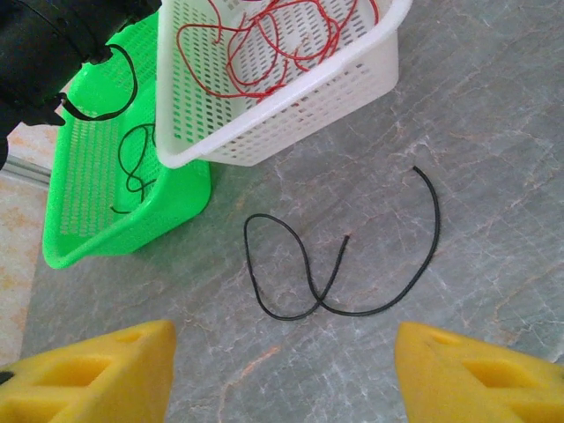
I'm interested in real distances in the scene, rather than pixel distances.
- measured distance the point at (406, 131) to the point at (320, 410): 9.9 in
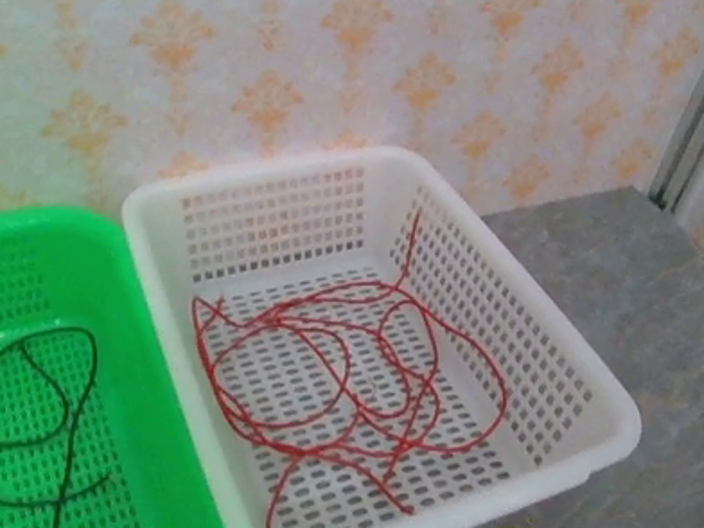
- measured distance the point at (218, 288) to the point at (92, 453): 7.3 in
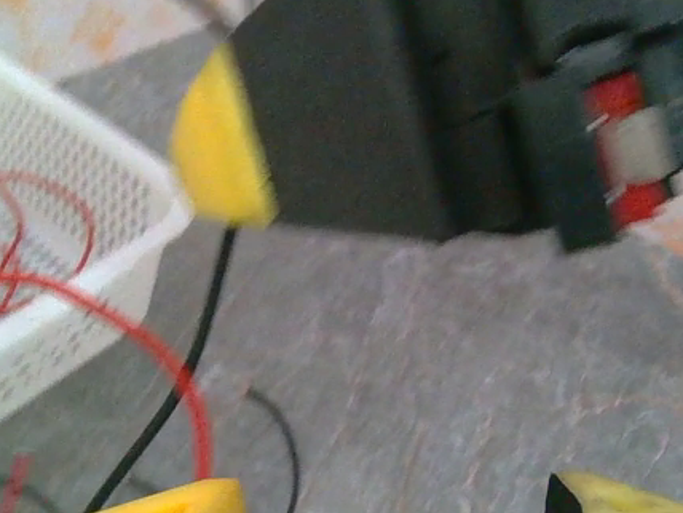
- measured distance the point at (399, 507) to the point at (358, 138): 11.6 in
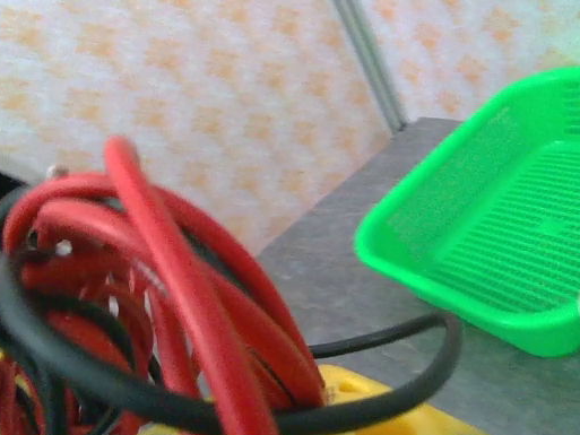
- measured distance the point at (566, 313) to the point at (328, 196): 20.9 in
